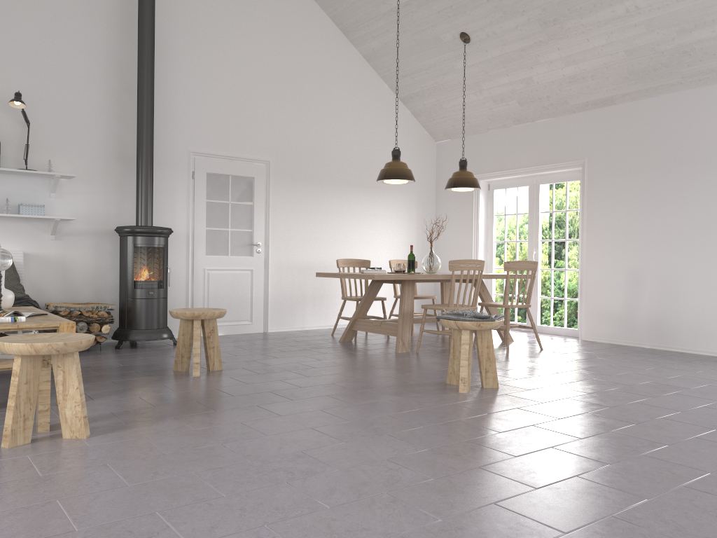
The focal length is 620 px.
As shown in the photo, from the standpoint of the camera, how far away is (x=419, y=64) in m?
7.87

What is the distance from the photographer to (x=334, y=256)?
807 cm

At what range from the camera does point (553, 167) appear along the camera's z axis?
7515 millimetres

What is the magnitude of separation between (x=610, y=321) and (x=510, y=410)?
148 inches

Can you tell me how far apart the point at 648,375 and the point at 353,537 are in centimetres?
376

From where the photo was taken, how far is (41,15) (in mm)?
5979

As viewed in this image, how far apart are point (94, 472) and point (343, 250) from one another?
19.1 ft

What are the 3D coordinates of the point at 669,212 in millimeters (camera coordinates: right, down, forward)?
(3189, -579, 6376)

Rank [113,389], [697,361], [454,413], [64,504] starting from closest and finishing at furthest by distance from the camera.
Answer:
[64,504]
[454,413]
[113,389]
[697,361]

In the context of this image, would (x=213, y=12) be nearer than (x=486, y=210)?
Yes

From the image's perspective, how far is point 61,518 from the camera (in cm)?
205

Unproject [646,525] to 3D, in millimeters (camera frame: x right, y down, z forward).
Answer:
(956, 850, 2061)

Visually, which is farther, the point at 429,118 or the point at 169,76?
the point at 429,118

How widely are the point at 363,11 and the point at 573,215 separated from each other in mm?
3549

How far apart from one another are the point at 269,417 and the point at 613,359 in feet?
11.9

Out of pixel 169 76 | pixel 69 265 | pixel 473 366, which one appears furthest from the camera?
pixel 169 76

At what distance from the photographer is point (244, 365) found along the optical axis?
5108 mm

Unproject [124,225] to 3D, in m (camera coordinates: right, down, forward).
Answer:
(-2.44, -0.46, 6.48)

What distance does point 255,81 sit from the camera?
735 centimetres

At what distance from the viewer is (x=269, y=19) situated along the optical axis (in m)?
7.45

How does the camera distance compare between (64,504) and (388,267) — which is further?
(388,267)

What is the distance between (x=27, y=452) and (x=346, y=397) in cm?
183

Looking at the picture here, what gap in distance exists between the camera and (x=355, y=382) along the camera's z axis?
4.43m
